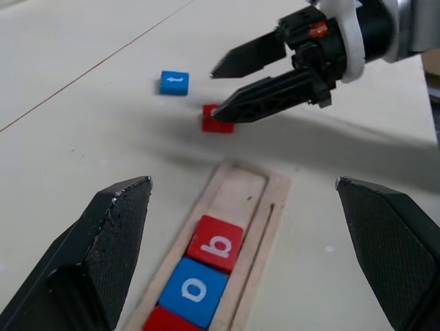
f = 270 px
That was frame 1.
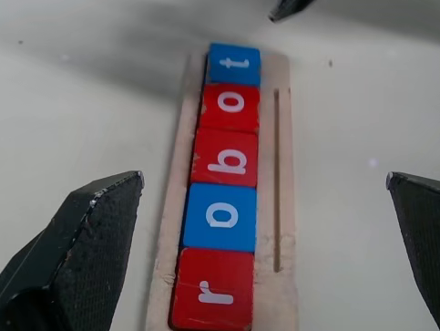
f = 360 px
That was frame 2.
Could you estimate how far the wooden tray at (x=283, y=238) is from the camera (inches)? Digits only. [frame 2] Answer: 6.3
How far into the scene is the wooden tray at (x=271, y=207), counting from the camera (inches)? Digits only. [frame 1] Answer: 8.0
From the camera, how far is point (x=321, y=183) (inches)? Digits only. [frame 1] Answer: 8.9
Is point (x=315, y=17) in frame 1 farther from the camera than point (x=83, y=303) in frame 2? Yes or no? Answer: yes
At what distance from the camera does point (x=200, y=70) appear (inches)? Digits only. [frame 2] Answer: 8.3
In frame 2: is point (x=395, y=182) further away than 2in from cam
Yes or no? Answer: yes
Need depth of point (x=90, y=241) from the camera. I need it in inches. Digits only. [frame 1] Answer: 2.4
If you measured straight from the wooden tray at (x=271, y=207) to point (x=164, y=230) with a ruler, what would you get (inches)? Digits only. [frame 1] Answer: 3.1
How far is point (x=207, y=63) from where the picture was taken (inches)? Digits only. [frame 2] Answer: 8.4
